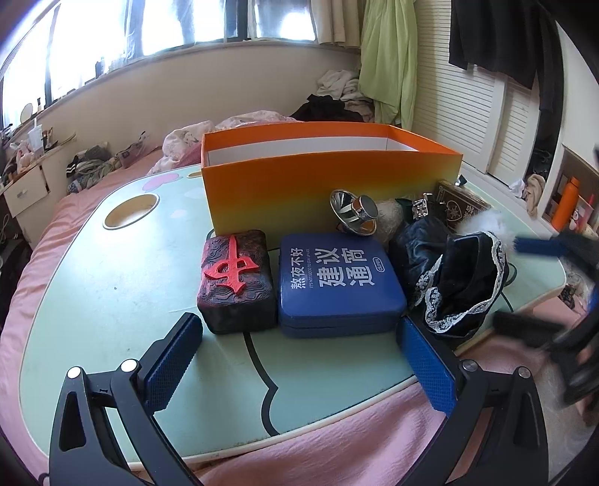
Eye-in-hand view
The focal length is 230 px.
**Between the point at column 128, row 306 and the point at column 352, row 430, which is further from where the shot was taken?**
The point at column 128, row 306.

**Between the point at column 128, row 257 and the point at column 267, row 401, which is further from where the shot was taken?**
The point at column 128, row 257.

**Between the point at column 413, row 294 and the point at column 288, row 398, which is further from where the shot was taken?**
The point at column 413, row 294.

